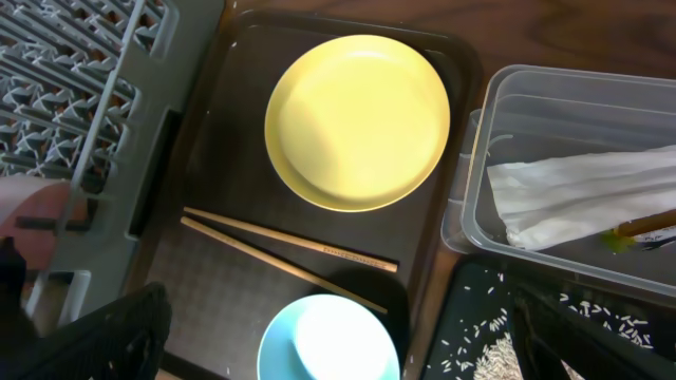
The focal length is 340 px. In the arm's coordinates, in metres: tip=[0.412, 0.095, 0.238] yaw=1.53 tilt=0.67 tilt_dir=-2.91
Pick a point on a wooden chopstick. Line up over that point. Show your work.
Wooden chopstick: pixel (381, 264)
Going straight down, the gripper lands at: (388, 277)
Offset right in the picture ≈ -0.006 m
Offset up in the picture ≈ 0.013 m
Picture right, in the arm's axes = (cos(yaw), sin(yaw)) = (cos(1.53), sin(1.53)) = (0.041, 0.999)
Picture up, in the arm's axes = (-sin(yaw), cos(yaw)) = (-0.999, 0.041)
Move = offset right × picture right + offset up × picture up = -0.006 × (0.041, 0.999) + 0.013 × (-0.999, 0.041) = (-0.013, -0.005) m
New position = tip + move = (0.412, 0.095) + (-0.013, -0.005) = (0.399, 0.090) m
Distance to move = √((-0.013)² + (-0.005)²) = 0.014 m
Already lined up (within 0.02 m)? 0.014 < 0.02, so yes
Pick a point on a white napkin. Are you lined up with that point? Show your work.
White napkin: pixel (566, 198)
Going straight down, the gripper lands at: (388, 277)
Offset right in the picture ≈ 0.153 m
Offset up in the picture ≈ 0.067 m
Picture right, in the arm's axes = (cos(yaw), sin(yaw)) = (cos(1.53), sin(1.53)) = (0.041, 0.999)
Picture up, in the arm's axes = (-sin(yaw), cos(yaw)) = (-0.999, 0.041)
Move = offset right × picture right + offset up × picture up = 0.153 × (0.041, 0.999) + 0.067 × (-0.999, 0.041) = (-0.061, 0.156) m
New position = tip + move = (0.412, 0.095) + (-0.061, 0.156) = (0.351, 0.251) m
Distance to move = √((-0.061)² + 0.156²) = 0.168 m
Lined up (within 0.02 m)? 0.168 ≥ 0.02, so no
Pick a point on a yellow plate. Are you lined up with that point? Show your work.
Yellow plate: pixel (357, 116)
Going straight down, the gripper lands at: (388, 277)
Offset right in the picture ≈ -0.028 m
Offset up in the picture ≈ 0.165 m
Picture right, in the arm's axes = (cos(yaw), sin(yaw)) = (cos(1.53), sin(1.53)) = (0.041, 0.999)
Picture up, in the arm's axes = (-sin(yaw), cos(yaw)) = (-0.999, 0.041)
Move = offset right × picture right + offset up × picture up = -0.028 × (0.041, 0.999) + 0.165 × (-0.999, 0.041) = (-0.166, -0.021) m
New position = tip + move = (0.412, 0.095) + (-0.166, -0.021) = (0.246, 0.074) m
Distance to move = √((-0.166)² + (-0.021)²) = 0.167 m
Lined up (within 0.02 m)? 0.167 ≥ 0.02, so no
